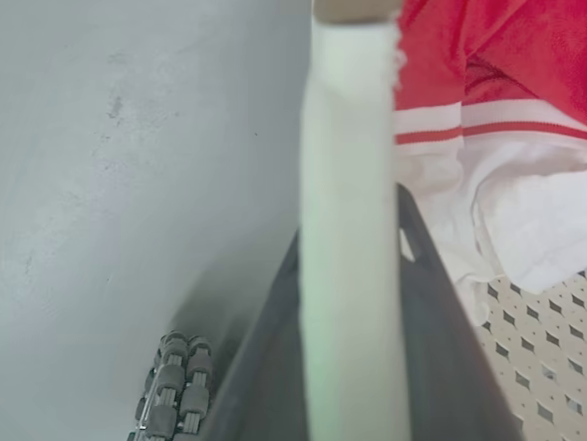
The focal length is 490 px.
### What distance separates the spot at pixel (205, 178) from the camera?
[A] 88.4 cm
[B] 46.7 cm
[B]

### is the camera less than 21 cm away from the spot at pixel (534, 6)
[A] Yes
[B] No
[A]

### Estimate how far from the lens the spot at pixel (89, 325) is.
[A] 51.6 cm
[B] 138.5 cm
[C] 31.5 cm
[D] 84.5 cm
[A]

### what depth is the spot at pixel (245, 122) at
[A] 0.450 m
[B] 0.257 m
[A]

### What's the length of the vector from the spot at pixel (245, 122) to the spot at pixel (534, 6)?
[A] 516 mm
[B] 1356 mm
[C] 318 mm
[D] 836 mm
[C]

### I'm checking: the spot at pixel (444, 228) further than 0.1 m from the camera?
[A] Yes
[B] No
[A]

